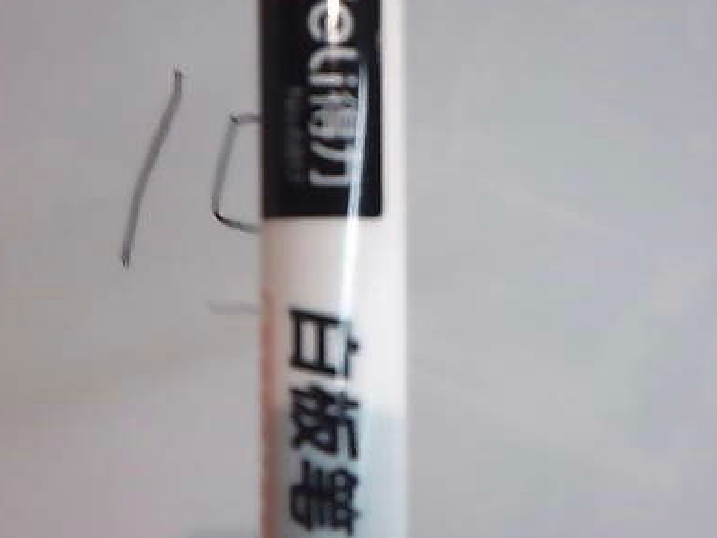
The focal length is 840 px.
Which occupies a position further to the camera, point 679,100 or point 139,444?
point 139,444

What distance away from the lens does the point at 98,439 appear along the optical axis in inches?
22.65

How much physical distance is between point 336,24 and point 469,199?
12.85 inches

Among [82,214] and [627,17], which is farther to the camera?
[82,214]

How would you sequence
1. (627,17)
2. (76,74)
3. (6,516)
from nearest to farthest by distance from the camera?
(627,17), (76,74), (6,516)

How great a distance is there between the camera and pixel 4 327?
1.864 feet

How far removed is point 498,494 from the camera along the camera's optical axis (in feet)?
1.51

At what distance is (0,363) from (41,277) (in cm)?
8.6

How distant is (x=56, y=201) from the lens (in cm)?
50.9

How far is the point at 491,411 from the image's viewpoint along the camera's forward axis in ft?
1.44

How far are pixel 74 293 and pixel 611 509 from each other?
0.34 meters

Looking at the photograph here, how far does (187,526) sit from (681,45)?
0.43 metres

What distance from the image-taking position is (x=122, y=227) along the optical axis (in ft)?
1.63

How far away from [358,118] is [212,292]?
41.9cm

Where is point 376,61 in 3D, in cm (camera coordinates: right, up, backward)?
(0.2, 1.9, -7.8)

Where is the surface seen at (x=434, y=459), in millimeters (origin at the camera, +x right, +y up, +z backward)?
(42, -107, -467)

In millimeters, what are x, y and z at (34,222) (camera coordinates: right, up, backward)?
(-193, 28, -522)

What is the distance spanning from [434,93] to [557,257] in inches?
3.79

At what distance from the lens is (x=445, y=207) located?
40.5 cm

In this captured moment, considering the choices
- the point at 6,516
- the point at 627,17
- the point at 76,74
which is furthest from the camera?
the point at 6,516

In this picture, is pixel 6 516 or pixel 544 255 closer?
pixel 544 255

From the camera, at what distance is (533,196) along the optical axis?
384 millimetres

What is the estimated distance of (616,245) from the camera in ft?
1.24
